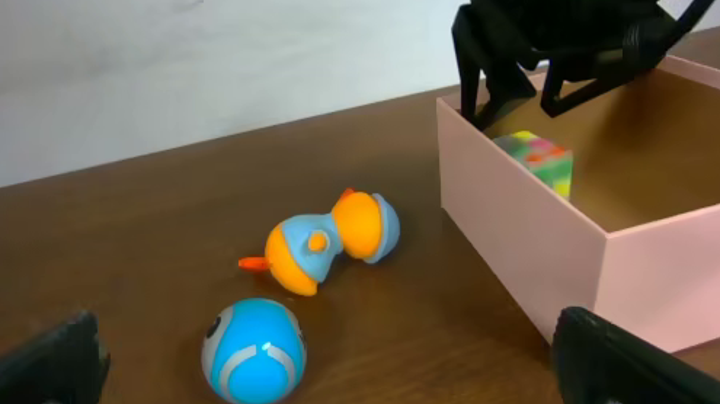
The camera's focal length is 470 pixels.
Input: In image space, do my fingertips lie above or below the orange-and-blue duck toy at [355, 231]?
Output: below
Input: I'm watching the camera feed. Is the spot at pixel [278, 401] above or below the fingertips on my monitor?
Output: below
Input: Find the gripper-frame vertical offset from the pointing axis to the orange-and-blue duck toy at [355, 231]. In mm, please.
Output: down 122
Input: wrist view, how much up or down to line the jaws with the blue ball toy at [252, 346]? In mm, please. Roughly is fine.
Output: down 122
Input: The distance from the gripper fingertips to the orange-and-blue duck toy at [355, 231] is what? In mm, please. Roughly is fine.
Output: 252
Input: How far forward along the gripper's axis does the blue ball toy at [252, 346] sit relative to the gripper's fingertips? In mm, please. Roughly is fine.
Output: 111
